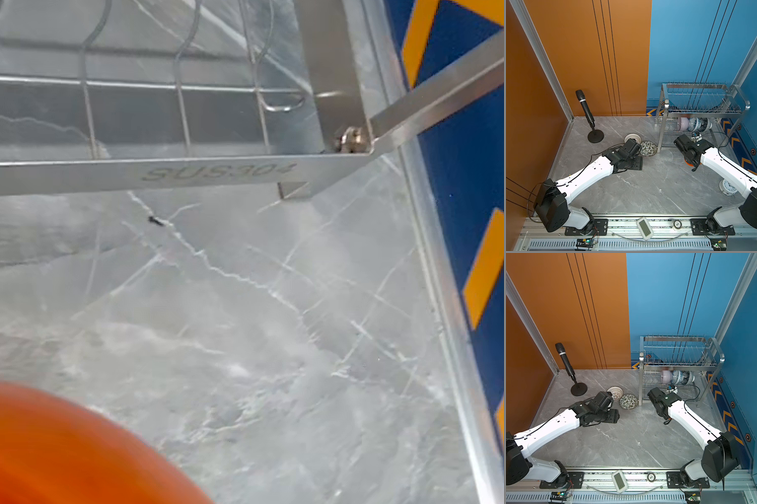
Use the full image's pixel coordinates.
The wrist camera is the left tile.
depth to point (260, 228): 33.5 centimeters.
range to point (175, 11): 33.8 centimeters.
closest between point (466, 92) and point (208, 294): Point (466, 92).
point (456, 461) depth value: 36.8 centimeters.
